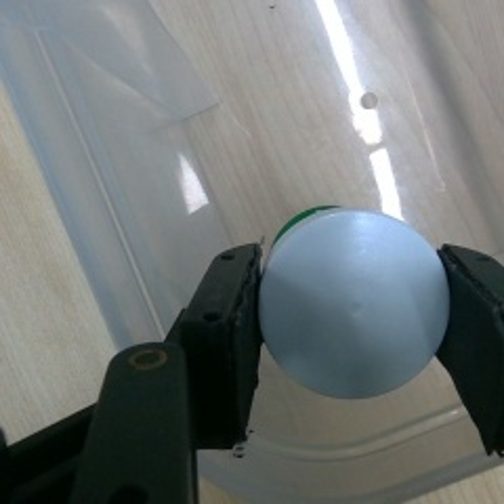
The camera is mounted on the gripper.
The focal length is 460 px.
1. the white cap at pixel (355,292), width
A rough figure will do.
4 cm.
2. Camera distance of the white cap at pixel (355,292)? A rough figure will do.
9 cm.
